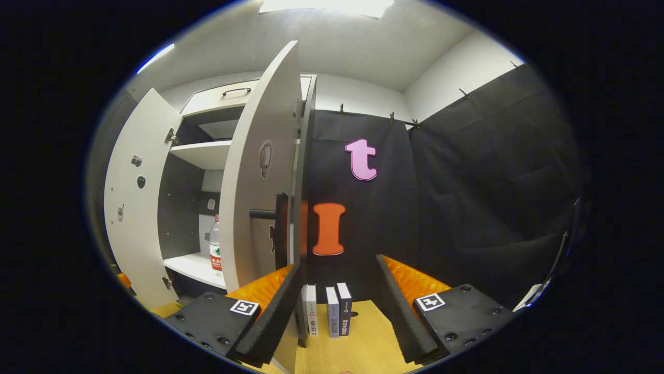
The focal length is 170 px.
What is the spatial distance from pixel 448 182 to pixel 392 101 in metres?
1.59

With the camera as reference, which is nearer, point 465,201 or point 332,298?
point 332,298

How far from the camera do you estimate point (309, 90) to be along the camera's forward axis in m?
0.44

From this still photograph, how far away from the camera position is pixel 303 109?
441mm

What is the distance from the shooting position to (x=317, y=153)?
0.90 metres

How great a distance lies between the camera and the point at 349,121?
1023mm

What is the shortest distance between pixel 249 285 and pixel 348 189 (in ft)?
2.64

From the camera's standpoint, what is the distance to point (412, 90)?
172.4 centimetres

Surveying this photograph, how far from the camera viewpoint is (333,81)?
5.409 feet

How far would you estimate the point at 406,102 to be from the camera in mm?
1812

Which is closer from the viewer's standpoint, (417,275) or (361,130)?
(417,275)

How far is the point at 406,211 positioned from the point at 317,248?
554mm

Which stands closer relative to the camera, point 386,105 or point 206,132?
point 206,132

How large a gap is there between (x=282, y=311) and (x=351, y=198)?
803mm

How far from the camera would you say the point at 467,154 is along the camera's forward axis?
65.9cm

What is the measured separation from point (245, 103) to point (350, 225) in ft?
2.52

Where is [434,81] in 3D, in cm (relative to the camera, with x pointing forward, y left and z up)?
(133.3, -128.6, 156.3)

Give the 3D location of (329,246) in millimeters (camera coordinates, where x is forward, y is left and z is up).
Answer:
(775, 21, -316)

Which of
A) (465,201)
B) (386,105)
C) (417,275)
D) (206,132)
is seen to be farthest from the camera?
(386,105)

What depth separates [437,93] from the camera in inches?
51.92

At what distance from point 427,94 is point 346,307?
7.820 ft

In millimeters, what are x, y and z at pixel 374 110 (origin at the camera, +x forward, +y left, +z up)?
(1612, -467, 1018)

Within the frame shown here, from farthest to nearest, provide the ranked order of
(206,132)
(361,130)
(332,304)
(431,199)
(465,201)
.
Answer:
(361,130)
(431,199)
(465,201)
(206,132)
(332,304)
